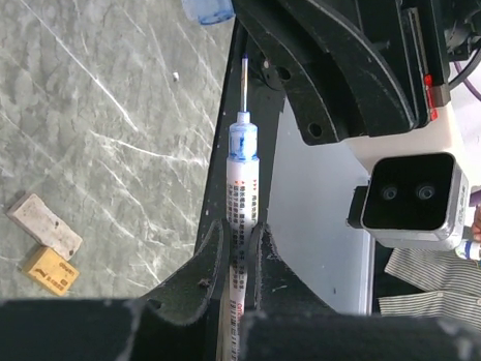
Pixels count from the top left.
> Depth estimate for the yellow eraser seen at column 48, row 268, please. (Unit: meters)
approximately 0.287m
> In the real world, how long is the yellow eraser seen at column 48, row 268 (meters)?
approximately 0.035m
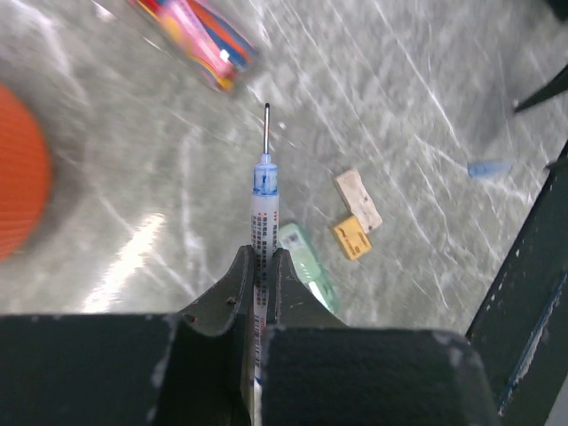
> Depth estimate for the yellow eraser seen at column 350, row 234, please. (Unit: meters)
approximately 0.291m
